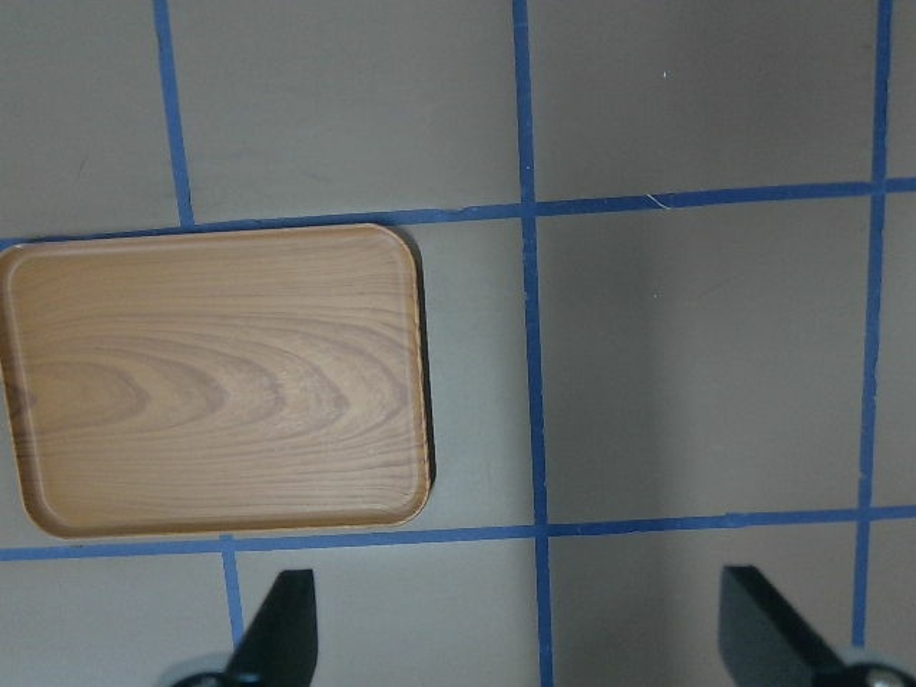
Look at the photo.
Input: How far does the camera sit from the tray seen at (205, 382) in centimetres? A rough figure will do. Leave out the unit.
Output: 49
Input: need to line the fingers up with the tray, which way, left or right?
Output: left
